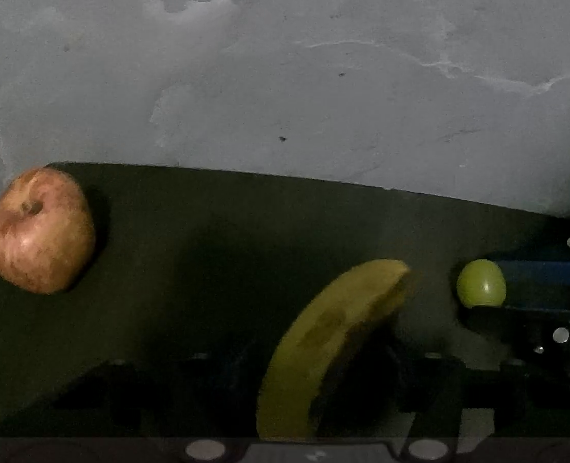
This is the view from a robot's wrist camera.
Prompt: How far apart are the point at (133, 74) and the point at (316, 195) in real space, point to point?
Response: 4.8 inches

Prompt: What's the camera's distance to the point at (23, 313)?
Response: 7.1 inches

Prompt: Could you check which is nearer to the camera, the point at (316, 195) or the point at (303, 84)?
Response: the point at (303, 84)

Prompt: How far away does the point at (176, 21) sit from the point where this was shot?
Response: 5.9 inches

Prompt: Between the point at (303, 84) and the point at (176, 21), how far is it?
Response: 2.7 inches

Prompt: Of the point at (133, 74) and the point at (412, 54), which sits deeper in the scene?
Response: the point at (133, 74)

